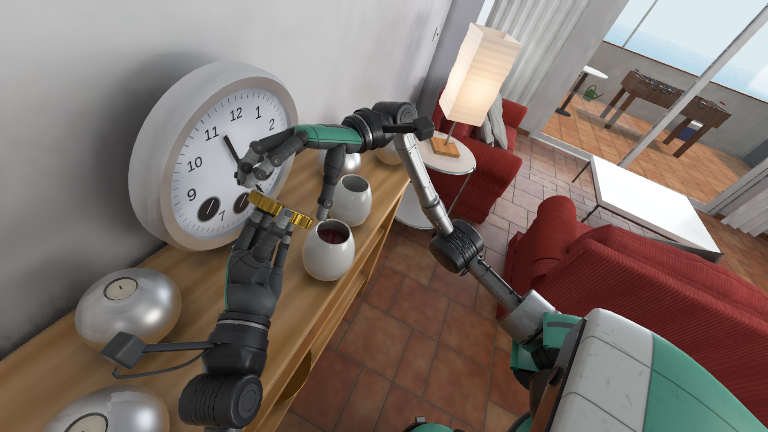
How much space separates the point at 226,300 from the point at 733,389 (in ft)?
6.917

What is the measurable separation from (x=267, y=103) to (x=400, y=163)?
22.86 inches

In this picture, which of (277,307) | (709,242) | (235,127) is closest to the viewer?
(235,127)

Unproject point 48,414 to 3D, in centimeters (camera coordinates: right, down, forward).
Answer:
(-44.4, 26.2, 40.5)

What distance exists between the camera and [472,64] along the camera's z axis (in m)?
1.415

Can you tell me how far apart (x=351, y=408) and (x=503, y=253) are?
58.89 inches

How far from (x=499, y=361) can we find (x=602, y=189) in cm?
193.0

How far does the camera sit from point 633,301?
1302 mm

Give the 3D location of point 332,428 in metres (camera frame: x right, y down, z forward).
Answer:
(-0.204, 0.843, 1.215)

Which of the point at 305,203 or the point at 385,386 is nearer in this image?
the point at 305,203

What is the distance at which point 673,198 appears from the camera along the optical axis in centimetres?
293.2

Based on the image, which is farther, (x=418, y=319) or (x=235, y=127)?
(x=418, y=319)

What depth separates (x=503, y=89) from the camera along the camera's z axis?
12.371 ft

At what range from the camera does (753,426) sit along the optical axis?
30.1cm

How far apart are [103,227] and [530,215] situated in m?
2.820

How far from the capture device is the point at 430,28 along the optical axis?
1.809 metres

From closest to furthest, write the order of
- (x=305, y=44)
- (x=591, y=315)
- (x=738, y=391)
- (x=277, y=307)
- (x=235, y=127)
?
(x=591, y=315) → (x=235, y=127) → (x=277, y=307) → (x=305, y=44) → (x=738, y=391)

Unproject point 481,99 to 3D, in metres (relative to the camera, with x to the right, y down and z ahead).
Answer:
(0.490, -0.585, 1.539)

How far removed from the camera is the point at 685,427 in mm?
279

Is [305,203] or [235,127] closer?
[235,127]

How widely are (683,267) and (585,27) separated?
121.70 inches

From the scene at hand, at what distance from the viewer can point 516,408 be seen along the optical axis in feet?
4.797

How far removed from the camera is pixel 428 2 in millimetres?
1549
